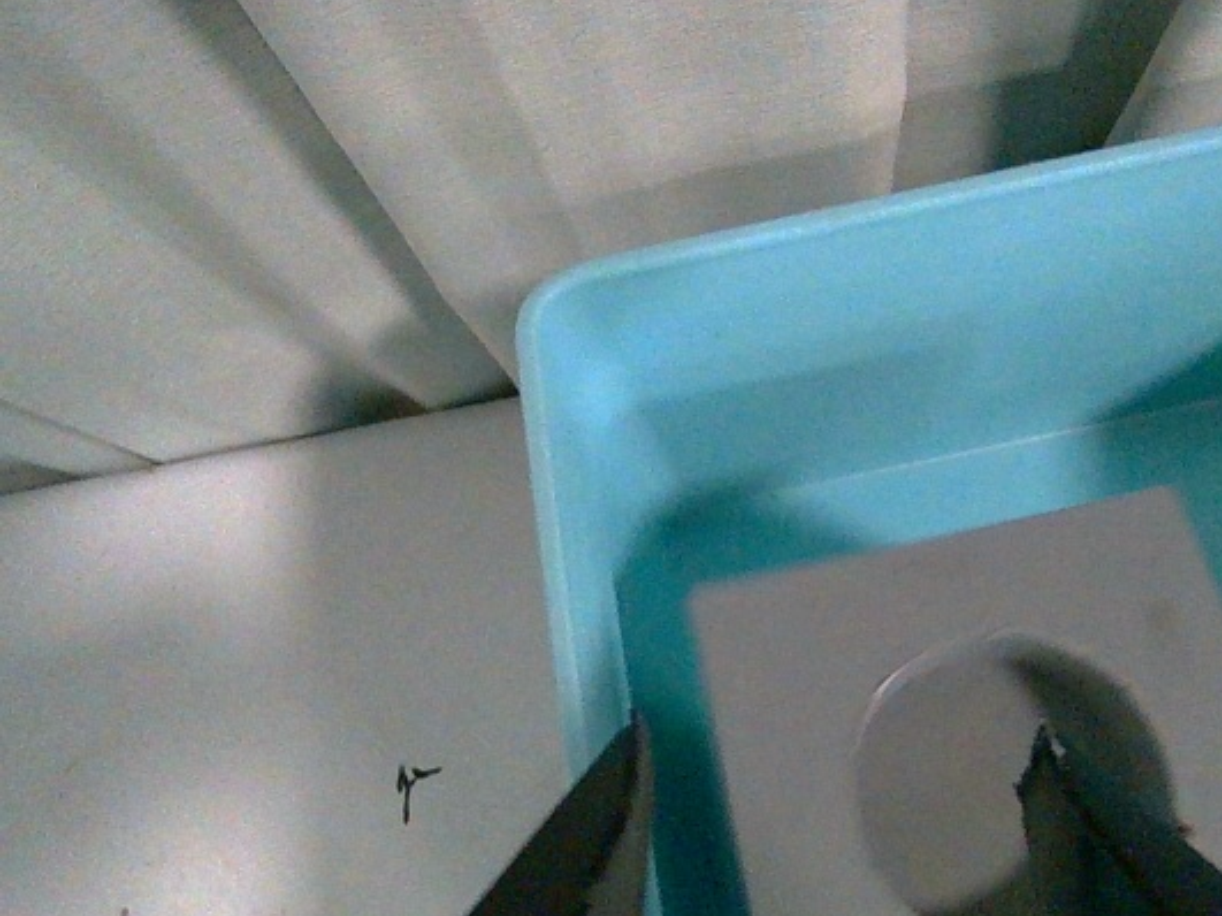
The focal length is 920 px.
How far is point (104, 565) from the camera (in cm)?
28.0
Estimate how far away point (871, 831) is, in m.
0.149
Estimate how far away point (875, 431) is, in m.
0.241
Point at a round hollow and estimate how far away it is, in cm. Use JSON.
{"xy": [953, 721], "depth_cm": 15.4}
